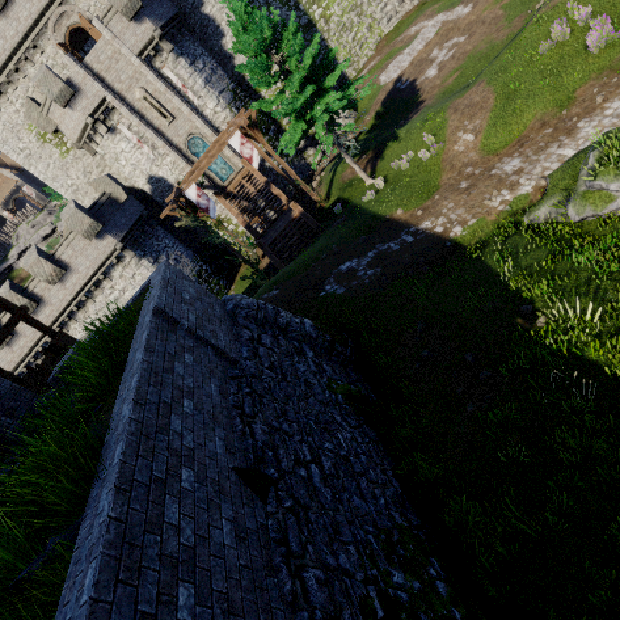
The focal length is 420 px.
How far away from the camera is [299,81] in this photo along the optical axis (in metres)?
20.6

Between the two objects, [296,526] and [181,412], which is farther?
[181,412]

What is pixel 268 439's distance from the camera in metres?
6.91

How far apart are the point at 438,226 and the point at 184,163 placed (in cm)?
2221

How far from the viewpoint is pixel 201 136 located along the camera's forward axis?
106 ft

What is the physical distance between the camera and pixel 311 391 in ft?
32.5

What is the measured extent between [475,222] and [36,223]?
65.5m

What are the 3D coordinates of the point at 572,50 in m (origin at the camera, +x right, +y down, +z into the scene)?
(10.96, -10.75, 17.64)

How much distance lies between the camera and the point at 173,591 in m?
3.54

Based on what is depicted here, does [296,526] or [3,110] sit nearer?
[296,526]

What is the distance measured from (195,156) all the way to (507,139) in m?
23.1

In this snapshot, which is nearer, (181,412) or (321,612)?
(321,612)

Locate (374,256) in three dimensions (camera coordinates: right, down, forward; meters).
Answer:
(2.75, -2.21, 17.69)

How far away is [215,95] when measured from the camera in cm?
3177

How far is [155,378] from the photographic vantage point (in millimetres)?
6221

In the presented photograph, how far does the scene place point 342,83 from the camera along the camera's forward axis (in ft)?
141

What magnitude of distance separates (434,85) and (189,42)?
17437mm

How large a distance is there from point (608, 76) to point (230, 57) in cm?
2731

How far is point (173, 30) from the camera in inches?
1209

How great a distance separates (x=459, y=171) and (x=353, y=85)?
7577 mm

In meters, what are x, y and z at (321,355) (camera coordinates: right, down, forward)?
(0.39, 1.42, 12.58)

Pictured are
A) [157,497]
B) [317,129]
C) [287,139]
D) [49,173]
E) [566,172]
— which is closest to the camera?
[157,497]

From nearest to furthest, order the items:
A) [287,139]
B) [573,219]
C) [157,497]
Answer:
[157,497], [573,219], [287,139]
